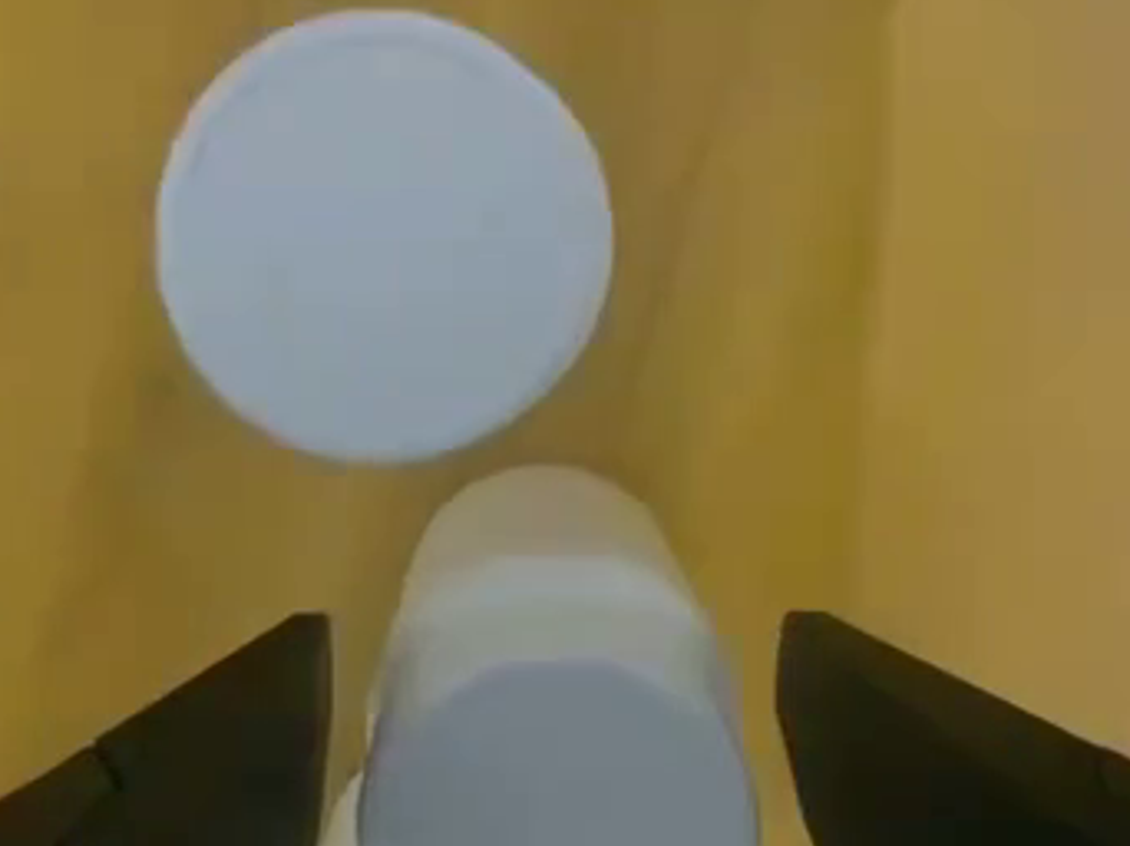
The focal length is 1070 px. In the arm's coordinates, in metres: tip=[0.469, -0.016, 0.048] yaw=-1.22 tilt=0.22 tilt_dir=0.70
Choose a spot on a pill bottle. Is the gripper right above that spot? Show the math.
Pill bottle: at (550, 768)
Where the gripper would land: (562, 649)
Gap right in the picture: about -0.001 m
Gap up in the picture: about -0.004 m
Picture right, in the arm's axes = (cos(yaw), sin(yaw)) = (cos(-1.22), sin(-1.22)) = (0.344, -0.939)
Picture up, in the arm's axes = (-sin(yaw), cos(yaw)) = (0.939, 0.344)
Move = gap right * picture right + gap up * picture up = -0.001 * (0.344, -0.939) + (-0.004) * (0.939, 0.344) = (-0.004, 0.000) m
Target = tip + move = (0.469, -0.016) + (-0.004, 0.000) = (0.465, -0.016) m
Length of the move = sqrt((-0.004)^2 + 0.000^2) = 0.004 m
Lined up (within 0.02 m)? 0.004 < 0.02, so yes
